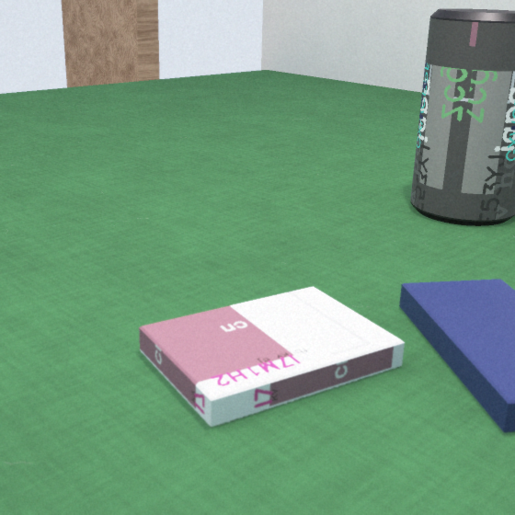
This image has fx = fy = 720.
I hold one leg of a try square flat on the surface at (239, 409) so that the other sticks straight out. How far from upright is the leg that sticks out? 90 deg
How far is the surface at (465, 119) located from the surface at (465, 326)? 17.3 centimeters
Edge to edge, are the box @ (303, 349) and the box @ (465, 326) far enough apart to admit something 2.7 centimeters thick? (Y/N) N
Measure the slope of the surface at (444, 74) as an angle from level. 90 deg
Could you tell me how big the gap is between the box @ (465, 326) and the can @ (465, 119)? 10.9 centimeters
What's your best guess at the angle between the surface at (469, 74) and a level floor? 90 deg
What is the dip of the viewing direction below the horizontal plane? 21 deg
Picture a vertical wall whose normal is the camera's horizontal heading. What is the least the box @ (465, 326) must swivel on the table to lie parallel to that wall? 80 deg
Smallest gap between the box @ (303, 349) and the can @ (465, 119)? 15.3 centimeters
